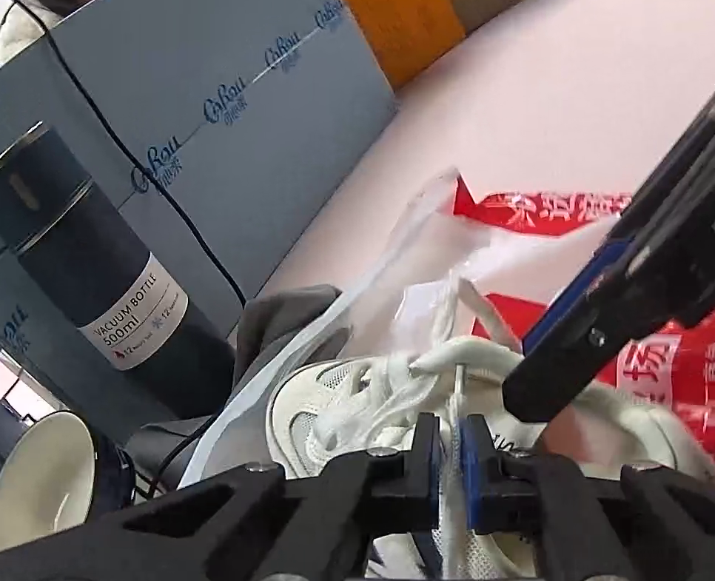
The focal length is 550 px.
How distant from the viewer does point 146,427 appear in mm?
346

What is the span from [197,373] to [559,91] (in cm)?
39.8

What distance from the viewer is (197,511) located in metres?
0.09

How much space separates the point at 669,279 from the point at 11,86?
0.40m

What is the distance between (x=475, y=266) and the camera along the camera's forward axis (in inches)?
13.43

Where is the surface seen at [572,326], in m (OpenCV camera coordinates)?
(0.058, 0.010, 0.142)

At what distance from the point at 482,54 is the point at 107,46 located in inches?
18.43

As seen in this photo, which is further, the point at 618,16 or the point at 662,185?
the point at 618,16

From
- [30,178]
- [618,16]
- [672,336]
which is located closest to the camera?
[672,336]

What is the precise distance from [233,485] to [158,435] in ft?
0.91

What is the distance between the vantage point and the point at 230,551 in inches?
2.90

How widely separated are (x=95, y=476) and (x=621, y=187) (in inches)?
14.28

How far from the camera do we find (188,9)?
0.41 metres

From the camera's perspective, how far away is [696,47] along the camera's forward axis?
0.41m

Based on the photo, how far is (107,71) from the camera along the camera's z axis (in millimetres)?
364

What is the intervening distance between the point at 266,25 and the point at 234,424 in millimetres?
373

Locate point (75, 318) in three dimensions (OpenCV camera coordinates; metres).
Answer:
(-0.169, 0.016, 0.299)

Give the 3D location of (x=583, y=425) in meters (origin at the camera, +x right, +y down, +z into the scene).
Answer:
(0.077, 0.047, 0.176)

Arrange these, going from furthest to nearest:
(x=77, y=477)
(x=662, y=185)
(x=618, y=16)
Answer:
(x=618, y=16)
(x=77, y=477)
(x=662, y=185)

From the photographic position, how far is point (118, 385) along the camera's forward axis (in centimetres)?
36.9

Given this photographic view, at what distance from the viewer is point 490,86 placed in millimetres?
560

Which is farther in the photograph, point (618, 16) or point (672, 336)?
point (618, 16)

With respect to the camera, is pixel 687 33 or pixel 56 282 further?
pixel 687 33
